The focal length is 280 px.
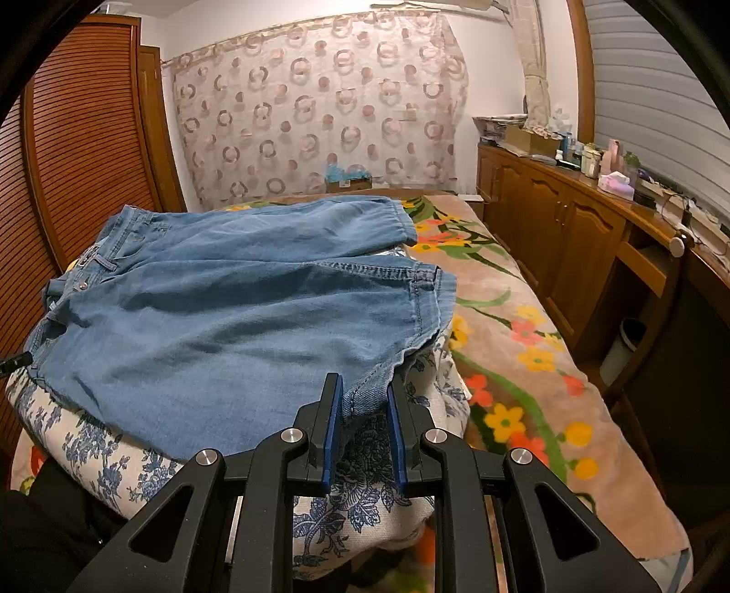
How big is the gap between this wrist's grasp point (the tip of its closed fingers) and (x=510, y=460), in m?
0.075

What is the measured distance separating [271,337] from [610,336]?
1.433 m

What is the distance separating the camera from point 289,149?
6.054ft

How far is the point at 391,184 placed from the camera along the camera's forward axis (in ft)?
6.572

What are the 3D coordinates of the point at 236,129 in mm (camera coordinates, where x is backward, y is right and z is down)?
(-1704, -961, -1401)

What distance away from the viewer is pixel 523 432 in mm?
329

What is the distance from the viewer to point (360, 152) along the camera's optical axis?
1.879m

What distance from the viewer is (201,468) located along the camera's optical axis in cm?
6.2

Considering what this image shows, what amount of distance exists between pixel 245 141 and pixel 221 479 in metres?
2.350

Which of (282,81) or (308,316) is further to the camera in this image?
(282,81)

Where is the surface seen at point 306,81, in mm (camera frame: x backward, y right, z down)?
(-1526, -402, -1654)

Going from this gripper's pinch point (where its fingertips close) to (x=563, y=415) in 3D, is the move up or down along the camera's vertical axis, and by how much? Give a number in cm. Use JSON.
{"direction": "down", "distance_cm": 11.6}

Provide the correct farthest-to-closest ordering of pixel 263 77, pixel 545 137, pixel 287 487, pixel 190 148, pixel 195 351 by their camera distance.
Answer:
pixel 190 148, pixel 263 77, pixel 545 137, pixel 195 351, pixel 287 487

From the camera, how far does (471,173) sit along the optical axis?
75.70 inches

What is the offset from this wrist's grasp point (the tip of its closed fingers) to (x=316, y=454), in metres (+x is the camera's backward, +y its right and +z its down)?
(0.056, -0.014, 0.002)

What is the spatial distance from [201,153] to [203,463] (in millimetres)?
2520

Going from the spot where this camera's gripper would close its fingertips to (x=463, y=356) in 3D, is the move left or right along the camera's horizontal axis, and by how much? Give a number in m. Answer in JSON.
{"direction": "right", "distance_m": 0.170}

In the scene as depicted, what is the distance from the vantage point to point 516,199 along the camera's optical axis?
1.433 m

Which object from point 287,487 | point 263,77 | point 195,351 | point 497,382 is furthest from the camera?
point 263,77

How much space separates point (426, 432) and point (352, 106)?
2190mm

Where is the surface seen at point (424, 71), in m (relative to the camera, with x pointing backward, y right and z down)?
(-1.447, 0.427, -1.690)

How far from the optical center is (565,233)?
1036 mm

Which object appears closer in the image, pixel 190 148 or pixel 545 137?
pixel 545 137

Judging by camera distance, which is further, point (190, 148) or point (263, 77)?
point (190, 148)

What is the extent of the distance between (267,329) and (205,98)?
2396 millimetres

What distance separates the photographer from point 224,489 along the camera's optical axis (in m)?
0.062

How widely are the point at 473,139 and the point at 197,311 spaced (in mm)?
2225
